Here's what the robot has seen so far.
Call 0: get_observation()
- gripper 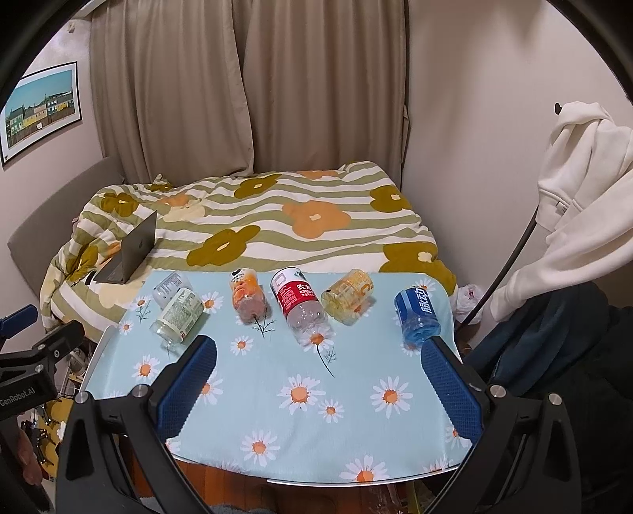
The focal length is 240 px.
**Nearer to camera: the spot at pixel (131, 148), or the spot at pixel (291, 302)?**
the spot at pixel (291, 302)

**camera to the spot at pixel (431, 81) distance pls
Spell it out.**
eight hundred forty-six millimetres

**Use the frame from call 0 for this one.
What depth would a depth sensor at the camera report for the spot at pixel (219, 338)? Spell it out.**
three hundred ninety-eight millimetres

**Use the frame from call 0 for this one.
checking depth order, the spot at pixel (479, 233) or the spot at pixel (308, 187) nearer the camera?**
the spot at pixel (479, 233)

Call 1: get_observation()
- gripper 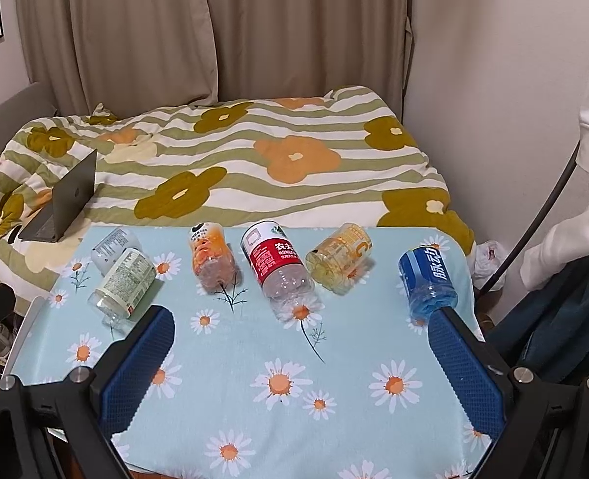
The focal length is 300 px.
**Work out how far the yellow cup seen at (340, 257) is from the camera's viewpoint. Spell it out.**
three hundred ninety millimetres

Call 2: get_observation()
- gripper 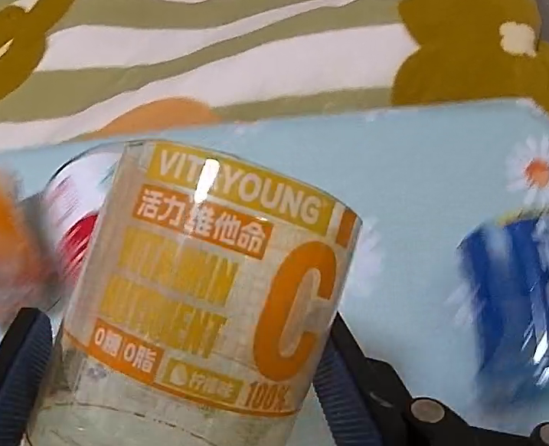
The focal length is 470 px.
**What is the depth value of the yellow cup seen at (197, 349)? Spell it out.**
seventy-eight millimetres

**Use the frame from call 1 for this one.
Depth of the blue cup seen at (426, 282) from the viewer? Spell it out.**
three hundred forty-seven millimetres

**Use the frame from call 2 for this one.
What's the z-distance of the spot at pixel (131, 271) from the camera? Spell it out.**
eighty millimetres

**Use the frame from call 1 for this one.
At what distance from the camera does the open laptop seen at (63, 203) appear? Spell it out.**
seven hundred thirty-six millimetres

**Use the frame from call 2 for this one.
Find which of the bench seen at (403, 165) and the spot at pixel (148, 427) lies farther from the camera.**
the bench seen at (403, 165)

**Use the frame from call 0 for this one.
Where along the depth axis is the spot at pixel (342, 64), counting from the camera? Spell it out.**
one thousand ninety millimetres

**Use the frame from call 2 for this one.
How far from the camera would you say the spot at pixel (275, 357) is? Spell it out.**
eighty-five millimetres

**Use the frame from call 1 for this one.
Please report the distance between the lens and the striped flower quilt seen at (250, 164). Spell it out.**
nine hundred twenty-six millimetres

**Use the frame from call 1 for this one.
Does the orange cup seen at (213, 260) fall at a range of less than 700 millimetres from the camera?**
yes

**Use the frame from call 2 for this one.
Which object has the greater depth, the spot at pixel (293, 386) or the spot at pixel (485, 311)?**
the spot at pixel (485, 311)

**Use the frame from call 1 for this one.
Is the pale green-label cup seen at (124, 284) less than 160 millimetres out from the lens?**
no

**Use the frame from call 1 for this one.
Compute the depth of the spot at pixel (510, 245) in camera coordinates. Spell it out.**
seven hundred five millimetres

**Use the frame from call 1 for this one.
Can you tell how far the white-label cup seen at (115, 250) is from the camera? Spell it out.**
four hundred seven millimetres

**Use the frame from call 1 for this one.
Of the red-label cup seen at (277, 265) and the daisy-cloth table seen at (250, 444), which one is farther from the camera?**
the red-label cup

